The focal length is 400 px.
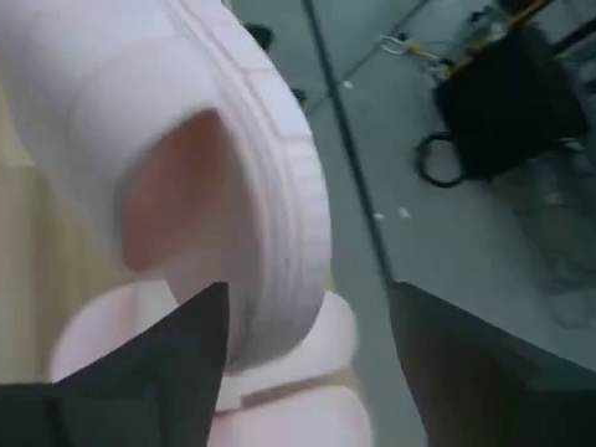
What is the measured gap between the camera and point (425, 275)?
1.958 meters

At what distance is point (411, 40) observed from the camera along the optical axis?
2538mm

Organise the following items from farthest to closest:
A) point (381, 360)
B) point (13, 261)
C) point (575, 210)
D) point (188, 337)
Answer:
point (575, 210) > point (381, 360) > point (13, 261) > point (188, 337)

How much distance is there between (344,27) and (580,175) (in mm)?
1674

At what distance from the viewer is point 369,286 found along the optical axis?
1.759 m

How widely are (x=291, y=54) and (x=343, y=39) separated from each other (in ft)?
1.385

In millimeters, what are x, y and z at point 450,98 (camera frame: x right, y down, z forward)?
(882, -727, 2393)

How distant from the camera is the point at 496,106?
220.5 centimetres

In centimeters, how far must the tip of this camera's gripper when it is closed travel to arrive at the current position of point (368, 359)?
163.5

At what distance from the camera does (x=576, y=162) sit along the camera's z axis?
2511 millimetres

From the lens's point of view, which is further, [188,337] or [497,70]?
[497,70]

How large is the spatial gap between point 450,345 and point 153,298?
0.260 m

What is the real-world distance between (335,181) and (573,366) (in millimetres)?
1810

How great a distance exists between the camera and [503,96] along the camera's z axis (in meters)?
2.166

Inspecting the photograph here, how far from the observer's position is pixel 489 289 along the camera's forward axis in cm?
216.2

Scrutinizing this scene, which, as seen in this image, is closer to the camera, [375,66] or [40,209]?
[40,209]

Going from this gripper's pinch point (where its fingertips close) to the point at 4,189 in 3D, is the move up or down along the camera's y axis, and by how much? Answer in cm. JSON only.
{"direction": "up", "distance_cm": 5.7}

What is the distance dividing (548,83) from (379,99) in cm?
80.4

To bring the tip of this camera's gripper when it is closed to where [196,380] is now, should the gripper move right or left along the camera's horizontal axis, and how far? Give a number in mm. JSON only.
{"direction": "left", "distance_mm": 24}

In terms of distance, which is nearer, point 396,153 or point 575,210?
point 396,153

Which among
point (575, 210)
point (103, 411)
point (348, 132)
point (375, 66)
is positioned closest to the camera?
point (103, 411)

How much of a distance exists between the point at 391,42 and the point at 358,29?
0.252 m

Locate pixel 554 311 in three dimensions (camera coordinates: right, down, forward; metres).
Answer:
(1.484, 0.508, 2.392)

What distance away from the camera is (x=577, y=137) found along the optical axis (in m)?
2.076

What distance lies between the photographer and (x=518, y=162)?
2215mm

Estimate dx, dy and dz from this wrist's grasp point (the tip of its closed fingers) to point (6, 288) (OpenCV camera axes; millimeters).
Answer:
(-304, 47, 286)

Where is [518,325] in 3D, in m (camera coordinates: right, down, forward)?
(1.171, 0.546, 2.190)
